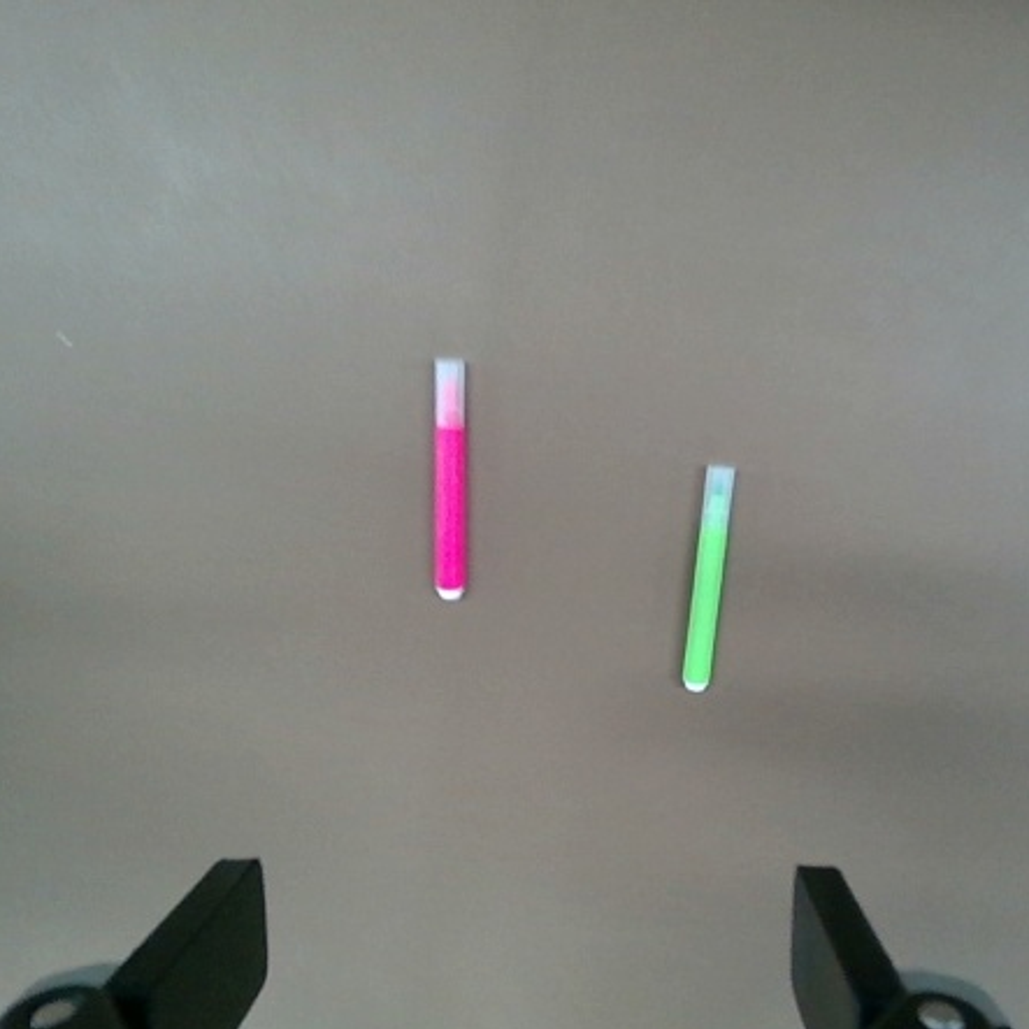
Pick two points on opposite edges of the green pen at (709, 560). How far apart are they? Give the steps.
Real size ≈ 13.3 cm
Edge pixels: (695, 691), (721, 465)
Apparent size = √((721 - 695)² + (691 - 465)²) = 227 px
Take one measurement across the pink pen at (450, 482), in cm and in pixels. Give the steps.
Real size ≈ 13.2 cm
Edge pixels: (450, 361), (450, 598)
Apparent size = 598 - 361 = 237 px
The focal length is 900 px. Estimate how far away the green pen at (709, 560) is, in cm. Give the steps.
Depth = focal length · real size / apparent size = 900 · 13.3 / 227 = 52.7 cm
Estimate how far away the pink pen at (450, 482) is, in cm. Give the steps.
Depth = focal length · real size / apparent size = 900 · 13.2 / 237 = 50.1 cm
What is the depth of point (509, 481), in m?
0.506
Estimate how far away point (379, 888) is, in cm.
56.4
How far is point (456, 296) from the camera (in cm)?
48.1
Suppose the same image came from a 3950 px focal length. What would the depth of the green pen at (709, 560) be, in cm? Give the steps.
Depth = focal length · real size / apparent size = 3950 · 13.3 / 227 = 231.4 cm
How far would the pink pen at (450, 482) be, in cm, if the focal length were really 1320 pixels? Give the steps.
Depth = focal length · real size / apparent size = 1320 · 13.2 / 237 = 73.5 cm
